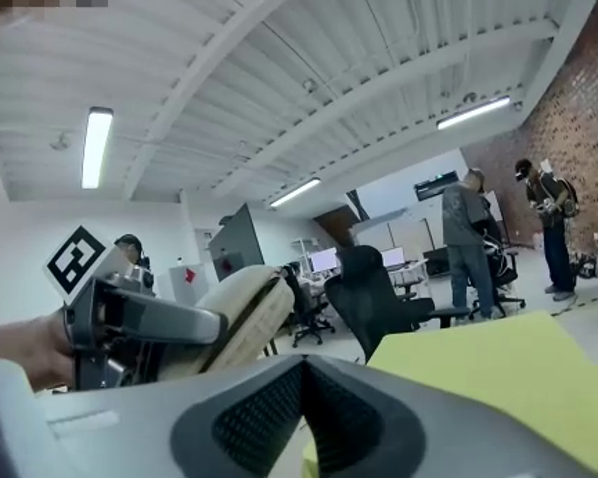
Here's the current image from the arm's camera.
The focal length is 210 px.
<question>How far is pixel (254,345) from me, looking through this camera? Measure in metres.</question>
<answer>0.16 m</answer>
<question>Which is at less depth: pixel (396,76) or pixel (309,103)?</question>
<answer>Pixel (396,76)</answer>
<question>For the log: distance between pixel (442,261) and pixel (463,191)? Measure in metres.</question>
<answer>2.74 m</answer>
<question>Between pixel (396,76) and pixel (254,345), how far is it? Measure in metres.</question>
<answer>2.77 m</answer>
<question>Please tell me the depth of pixel (443,87) as seen from the camera. Measure in metres.</question>
<answer>2.21 m</answer>
